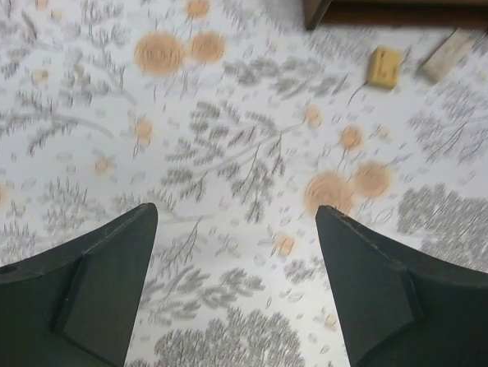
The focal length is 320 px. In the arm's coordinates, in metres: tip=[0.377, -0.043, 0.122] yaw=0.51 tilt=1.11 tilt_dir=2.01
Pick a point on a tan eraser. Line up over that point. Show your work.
Tan eraser: at (383, 74)
Spot straight below the gripper: (221, 225)
Error right in the picture ≈ 0.135 m
Error up in the picture ≈ 0.127 m
Picture right, in the arm's axes = (cos(yaw), sin(yaw)) = (cos(0.51), sin(0.51)) = (0.873, 0.488)
Picture up, in the arm's axes = (-sin(yaw), cos(yaw)) = (-0.488, 0.873)
Move = error right × picture right + error up × picture up = 0.135 × (0.873, 0.488) + 0.127 × (-0.488, 0.873) = (0.056, 0.177) m
Goal = tip + move = (0.377, -0.043) + (0.056, 0.177) = (0.433, 0.134) m
Distance to move = √(0.056² + 0.177²) = 0.186 m
Lined up already (within 0.02 m)? 0.186 ≥ 0.02, so no
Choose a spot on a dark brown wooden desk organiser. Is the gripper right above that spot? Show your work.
Dark brown wooden desk organiser: at (465, 0)
Spot straight below the gripper: (221, 225)
Error right in the picture ≈ 0.188 m
Error up in the picture ≈ 0.174 m
Picture right, in the arm's axes = (cos(yaw), sin(yaw)) = (cos(0.51), sin(0.51)) = (0.873, 0.488)
Picture up, in the arm's axes = (-sin(yaw), cos(yaw)) = (-0.488, 0.873)
Move = error right × picture right + error up × picture up = 0.188 × (0.873, 0.488) + 0.174 × (-0.488, 0.873) = (0.079, 0.244) m
Goal = tip + move = (0.377, -0.043) + (0.079, 0.244) = (0.456, 0.201) m
Distance to move = √(0.079² + 0.244²) = 0.256 m
Lined up (within 0.02 m)? 0.256 ≥ 0.02, so no
